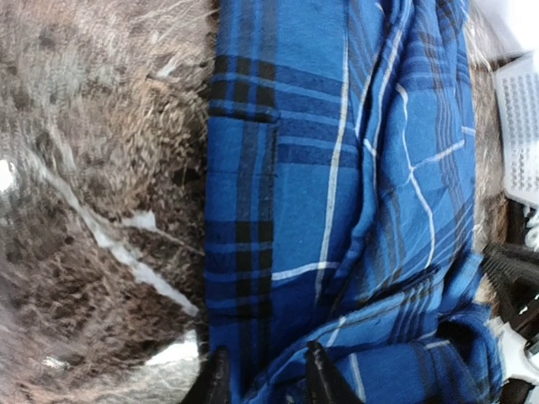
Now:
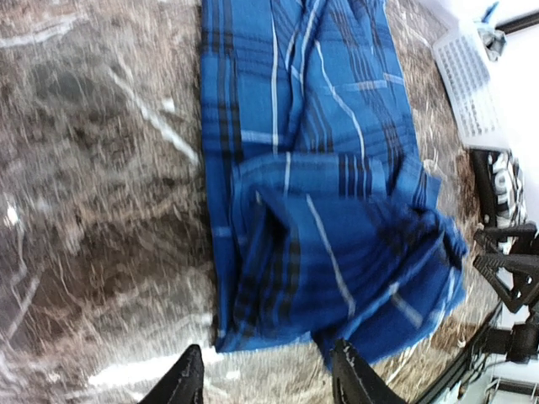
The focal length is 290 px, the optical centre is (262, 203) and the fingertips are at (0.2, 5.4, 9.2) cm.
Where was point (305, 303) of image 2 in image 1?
out of view
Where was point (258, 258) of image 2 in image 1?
out of view
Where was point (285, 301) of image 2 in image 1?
out of view
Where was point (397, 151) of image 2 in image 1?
[461, 246]
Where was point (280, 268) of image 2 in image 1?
out of view
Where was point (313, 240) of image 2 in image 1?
out of view
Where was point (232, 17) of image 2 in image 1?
[276, 35]
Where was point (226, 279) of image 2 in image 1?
out of view
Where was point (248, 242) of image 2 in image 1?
out of view
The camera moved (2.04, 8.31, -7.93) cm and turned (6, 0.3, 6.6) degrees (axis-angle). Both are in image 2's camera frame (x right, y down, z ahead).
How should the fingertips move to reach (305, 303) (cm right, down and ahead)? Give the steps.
Match in image 1: out of view, so can't triangulate
Depth by eye ≈ 14.1 cm
Right of the camera ≈ 2.2 cm
Down from the camera ≈ 5.1 cm
From the fingertips = (right, down, depth) - fingertips = (2.2, 5.1, 14.1) - (0.2, 5.4, 9.2) = (2.0, -0.3, 4.9) cm
Is that point where the fingertips would close? no
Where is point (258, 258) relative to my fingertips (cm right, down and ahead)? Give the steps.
Match in image 1: out of view, so can't triangulate
Depth by eye ≈ 15.8 cm
Right of the camera = (x - centre x) × depth / focal length = (258 - 262) × 15.8 / 290 = -0.2 cm
Down from the camera = (y - centre y) × depth / focal length = (258 - 203) × 15.8 / 290 = 3.0 cm
From the fingertips = (right, down, depth) - fingertips = (-0.2, 3.0, 15.8) - (0.2, 5.4, 9.2) = (-0.4, -2.4, 6.6) cm
Is that point where the fingertips would close? no
